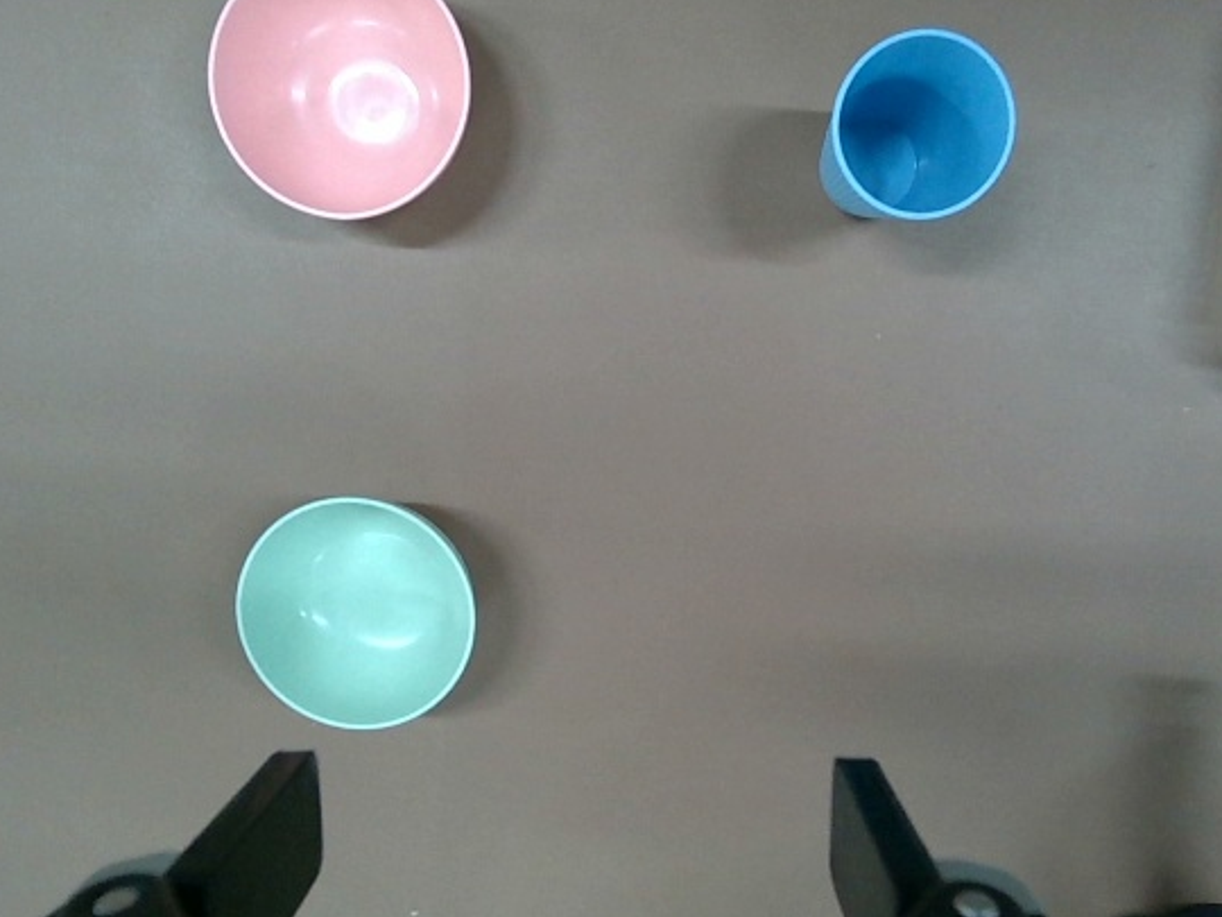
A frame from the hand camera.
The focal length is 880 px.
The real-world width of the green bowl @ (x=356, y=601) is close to 13.3 centimetres.
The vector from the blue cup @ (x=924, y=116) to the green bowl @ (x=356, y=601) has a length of 42.7 centimetres.
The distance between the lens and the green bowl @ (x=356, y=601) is 53.5 centimetres.
